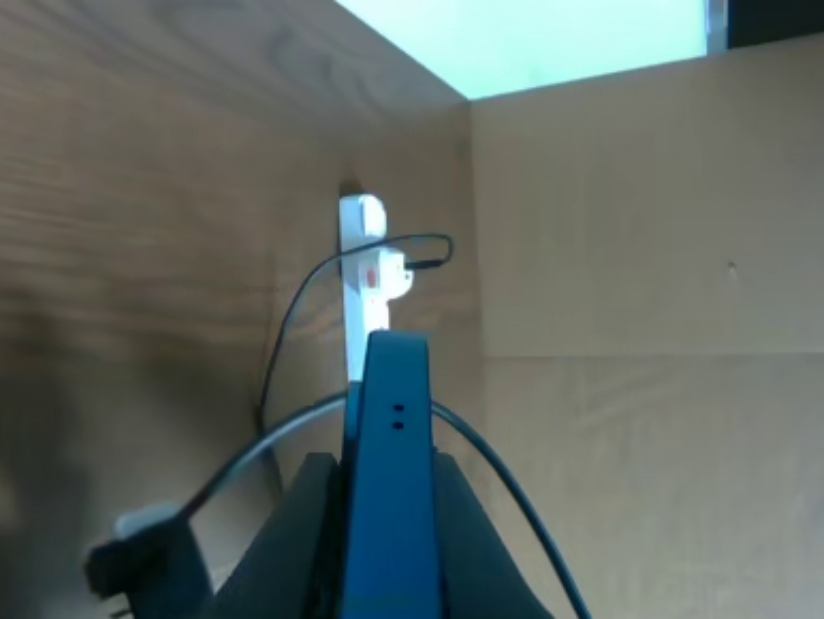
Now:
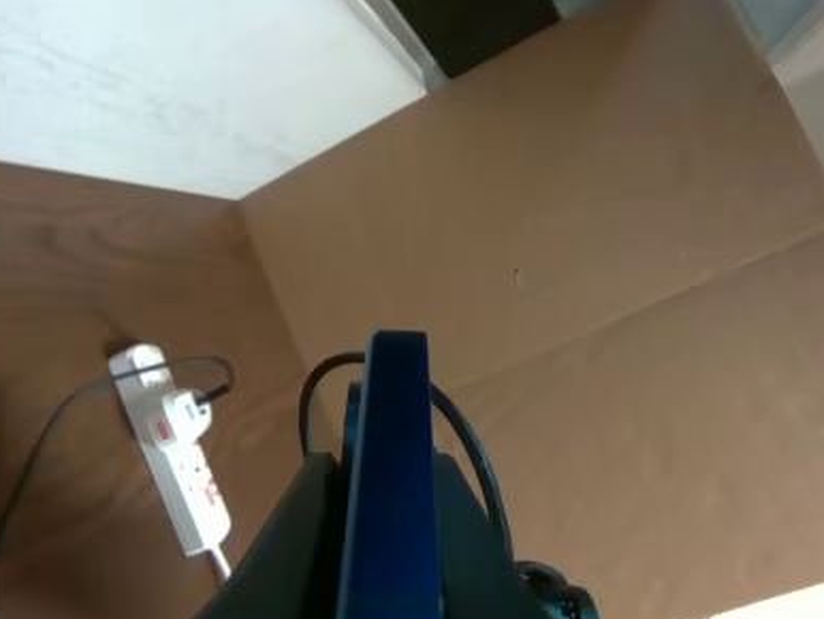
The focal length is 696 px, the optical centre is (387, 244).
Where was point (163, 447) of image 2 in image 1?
[364, 294]
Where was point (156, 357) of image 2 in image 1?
[381, 214]
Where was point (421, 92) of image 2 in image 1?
[701, 51]
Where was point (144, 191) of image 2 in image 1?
[404, 58]
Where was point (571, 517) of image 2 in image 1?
[690, 520]
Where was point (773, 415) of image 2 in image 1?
out of view
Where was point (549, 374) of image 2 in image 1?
[725, 377]
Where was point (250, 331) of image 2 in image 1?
[447, 226]
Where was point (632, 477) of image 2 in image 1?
[772, 509]
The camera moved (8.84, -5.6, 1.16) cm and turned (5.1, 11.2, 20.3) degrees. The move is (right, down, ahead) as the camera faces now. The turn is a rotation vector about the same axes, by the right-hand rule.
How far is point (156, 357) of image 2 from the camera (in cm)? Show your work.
Match in image 1: (381, 214)
Lens distortion: small
Corrected for the turn = (381, 214) rotated by (-5.1, -11.2, -20.3) degrees = (246, 303)
Shift in x = 246 − 156 = 90 px
Pixels from centre = 246 − 387 = -141 px
Depth = (focal length × move right − pixels from centre × move ahead) ÷ shift = (696 × 8.84 − (-141) × 1.16) ÷ 90 = (6152.64 − (-163.56)) ÷ 90 = 6316.2 ÷ 90 = 70.2 cm
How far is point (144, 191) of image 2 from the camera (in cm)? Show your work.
Match in image 1: (404, 58)
Lens distortion: small
Corrected for the turn = (404, 58) rotated by (-5.1, -11.2, -20.3) degrees = (215, 148)
Shift in x = 215 − 144 = 71 px
Pixels from centre = 215 − 387 = -172 px
Depth = (focal length × move right − pixels from centre × move ahead) ÷ shift = (696 × 8.84 − (-172) × 1.16) ÷ 71 = (6152.64 − (-199.52)) ÷ 71 = 6352.16 ÷ 71 = 89.5 cm
